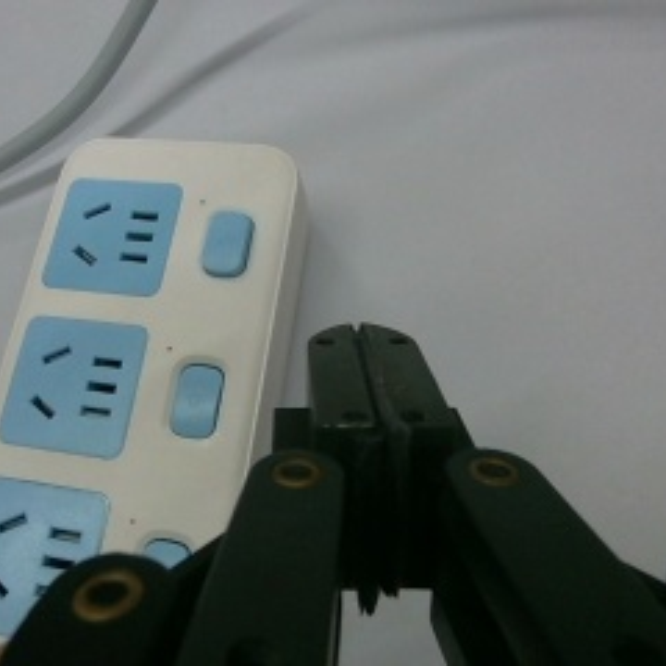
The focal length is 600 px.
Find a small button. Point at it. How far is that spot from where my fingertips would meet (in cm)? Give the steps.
Where the fingertips would meet: at (359, 373), depth ~ 11.4 cm
Small button: at (231, 228), depth ~ 16.1 cm
Forward = object depth - fingertip depth = 16.1 - 11.4 = 4.7 cm
Right of the fingertips ~ -3.0 cm
Down from the fingertips ~ -3.5 cm
Distance = sqrt(forward**2 + right**2 + down**2) = sqrt(4.7**2 + (-3.0)**2 + (-3.5)**2) = 6.6 cm
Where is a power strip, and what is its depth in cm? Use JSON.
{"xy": [126, 434], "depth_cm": 14.7}
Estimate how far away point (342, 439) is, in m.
0.08
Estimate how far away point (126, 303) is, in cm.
15.8
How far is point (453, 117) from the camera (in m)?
0.20
